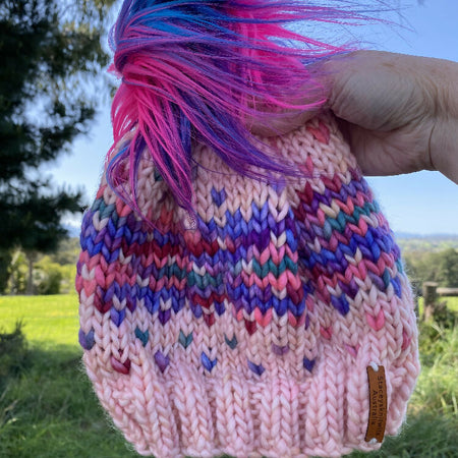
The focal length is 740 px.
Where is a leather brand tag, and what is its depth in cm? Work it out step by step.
Position in the image: (377, 404)
Opposite edges: (376, 364), (377, 441)
Apparent size = sqrt((377 - 376)^2 + (441 - 364)^2) = 77 px
Actual size: about 5.1 cm
Depth = focal length * actual size / apparent size = 740 * 5.1 / 77 = 49.0 cm
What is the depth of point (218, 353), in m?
0.509
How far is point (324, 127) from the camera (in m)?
0.505
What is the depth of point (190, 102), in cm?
49.5
